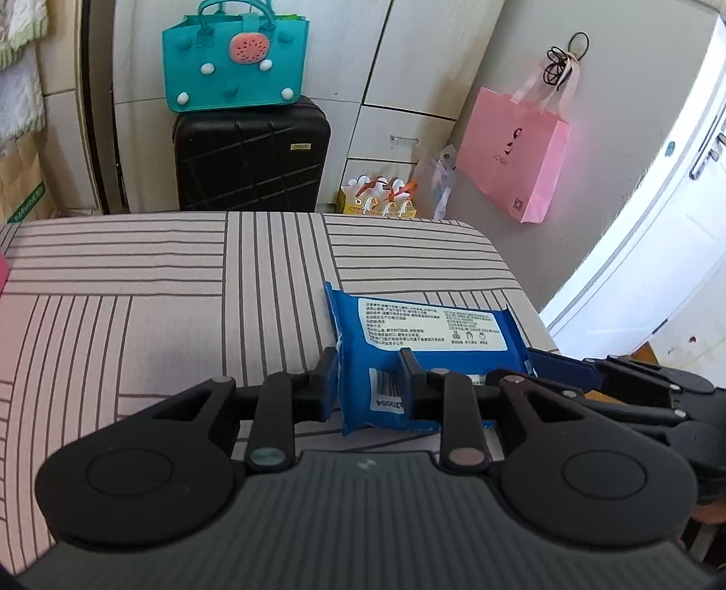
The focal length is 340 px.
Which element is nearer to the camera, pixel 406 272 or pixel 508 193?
pixel 406 272

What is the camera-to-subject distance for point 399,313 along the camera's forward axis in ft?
0.60

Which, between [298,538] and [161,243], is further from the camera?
[161,243]

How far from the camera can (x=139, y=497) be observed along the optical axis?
0.04m

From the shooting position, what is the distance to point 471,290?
237mm

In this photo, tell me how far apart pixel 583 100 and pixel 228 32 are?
0.76 m

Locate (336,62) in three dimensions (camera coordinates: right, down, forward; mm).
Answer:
(-78, -573, 761)

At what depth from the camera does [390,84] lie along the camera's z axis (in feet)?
2.80

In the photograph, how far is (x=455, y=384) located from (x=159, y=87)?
3.017 ft

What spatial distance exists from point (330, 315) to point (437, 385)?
93 millimetres

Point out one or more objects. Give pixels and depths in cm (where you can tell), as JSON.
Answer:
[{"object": "white door", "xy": [661, 221]}, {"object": "blue wipes pack", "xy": [426, 336], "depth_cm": 17.7}, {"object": "black suitcase", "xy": [252, 156], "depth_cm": 66.3}, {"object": "teal tote bag", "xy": [236, 59], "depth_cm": 51.1}, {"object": "pink paper bag", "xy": [515, 156], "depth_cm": 70.3}]

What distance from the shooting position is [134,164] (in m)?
0.75

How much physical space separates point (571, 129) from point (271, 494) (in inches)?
32.63

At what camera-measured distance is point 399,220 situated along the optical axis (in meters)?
0.27

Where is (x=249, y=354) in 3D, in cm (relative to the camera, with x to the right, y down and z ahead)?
(-5.7, 3.7, 15.8)

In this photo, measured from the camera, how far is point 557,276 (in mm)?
693

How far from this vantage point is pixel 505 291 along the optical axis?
248mm

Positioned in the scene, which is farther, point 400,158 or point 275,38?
point 400,158
